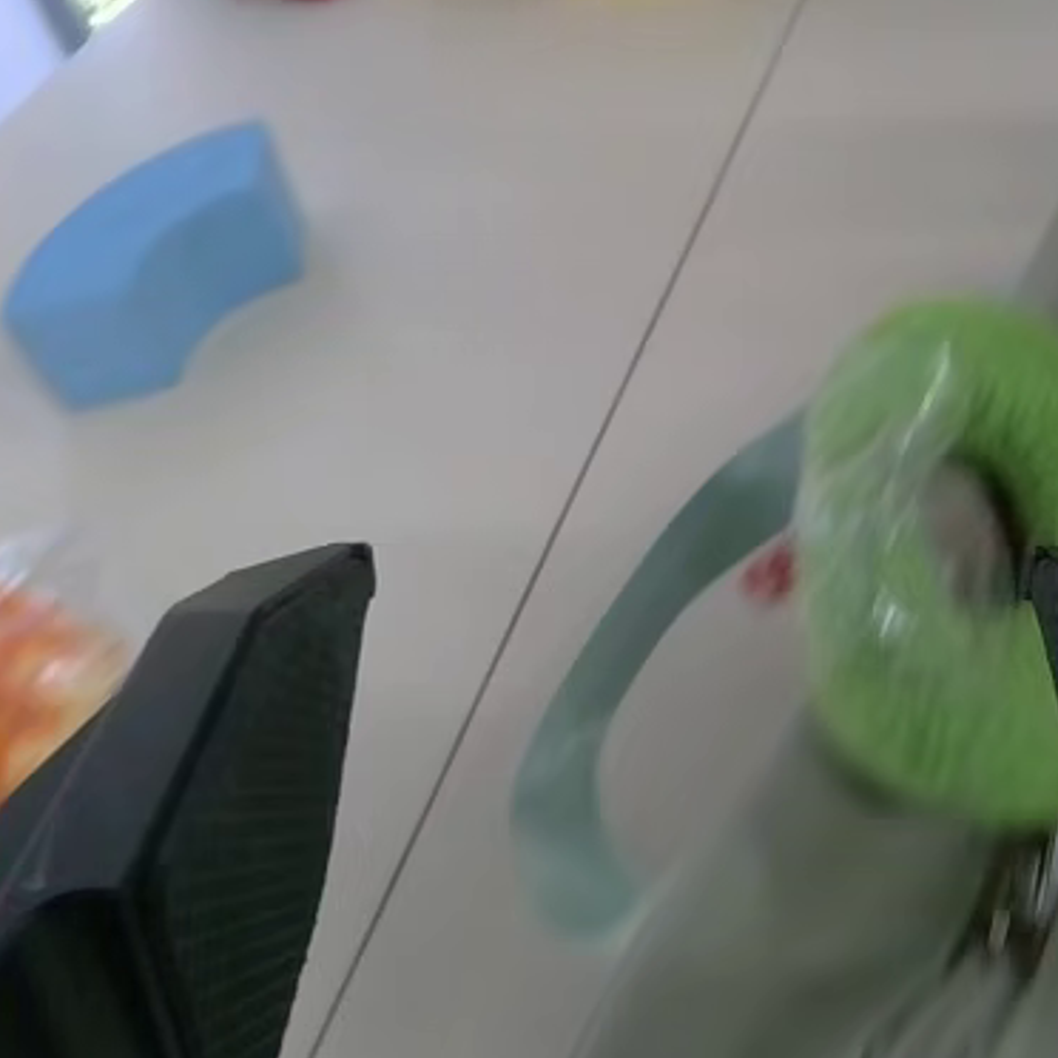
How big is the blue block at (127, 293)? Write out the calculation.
Real size ≈ 12.6 cm
Endpoints: (37, 372), (278, 164)
Size in the image = sqrt((278 - 37)^2 + (372 - 164)^2) = 318 px
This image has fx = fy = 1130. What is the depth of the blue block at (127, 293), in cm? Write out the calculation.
Depth = focal length * real size / size in the image = 1130 * 12.6 / 318 = 44.8 cm
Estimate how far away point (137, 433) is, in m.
0.427
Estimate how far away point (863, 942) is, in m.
0.133
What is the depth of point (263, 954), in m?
0.072
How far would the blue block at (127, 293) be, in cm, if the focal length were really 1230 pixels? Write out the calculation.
Depth = focal length * real size / size in the image = 1230 * 12.6 / 318 = 48.7 cm
